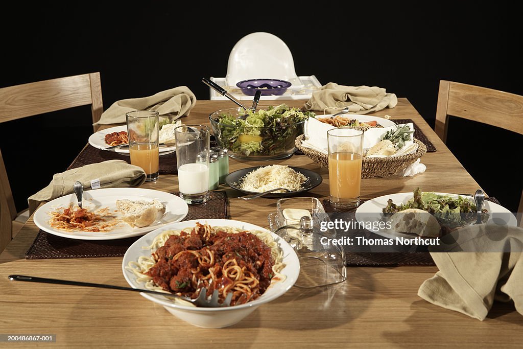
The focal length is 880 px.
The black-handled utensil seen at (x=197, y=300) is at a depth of 126 cm.
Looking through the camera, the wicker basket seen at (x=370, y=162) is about 180 cm away.
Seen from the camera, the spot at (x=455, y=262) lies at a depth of 137 cm.
